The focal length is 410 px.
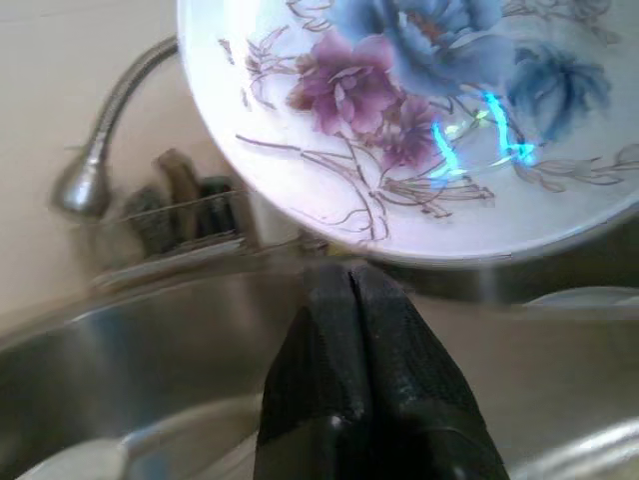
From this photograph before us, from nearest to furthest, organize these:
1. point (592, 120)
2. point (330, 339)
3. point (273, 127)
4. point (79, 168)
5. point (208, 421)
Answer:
point (330, 339), point (592, 120), point (273, 127), point (79, 168), point (208, 421)

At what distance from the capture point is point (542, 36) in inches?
5.97

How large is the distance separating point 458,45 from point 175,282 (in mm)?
428

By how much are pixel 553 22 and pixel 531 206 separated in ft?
0.243

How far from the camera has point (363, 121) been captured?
17.8 centimetres

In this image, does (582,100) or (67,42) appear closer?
(582,100)

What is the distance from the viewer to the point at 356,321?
0.073 meters

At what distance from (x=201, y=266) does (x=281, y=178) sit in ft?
1.244

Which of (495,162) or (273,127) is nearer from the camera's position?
(495,162)

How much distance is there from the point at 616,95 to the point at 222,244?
1.479 ft

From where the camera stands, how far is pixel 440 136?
0.164 meters

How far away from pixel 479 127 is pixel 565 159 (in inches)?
1.30

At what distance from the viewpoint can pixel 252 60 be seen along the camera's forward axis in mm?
188

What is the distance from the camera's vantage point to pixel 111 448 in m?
0.399

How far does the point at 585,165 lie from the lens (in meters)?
0.142

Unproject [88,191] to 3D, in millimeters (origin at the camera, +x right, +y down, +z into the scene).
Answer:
(-177, -36, 307)

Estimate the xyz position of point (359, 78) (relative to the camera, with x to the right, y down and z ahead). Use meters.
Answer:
(0.018, -0.071, 0.180)

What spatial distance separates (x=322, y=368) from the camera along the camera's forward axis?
0.063 meters

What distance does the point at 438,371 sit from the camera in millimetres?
63

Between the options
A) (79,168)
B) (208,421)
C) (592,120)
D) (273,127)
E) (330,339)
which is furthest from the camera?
(208,421)

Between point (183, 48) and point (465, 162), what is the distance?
12.9 centimetres

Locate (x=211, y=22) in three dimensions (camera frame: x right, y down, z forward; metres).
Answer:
(-0.049, -0.097, 0.181)

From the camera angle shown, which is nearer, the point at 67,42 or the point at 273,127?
the point at 273,127
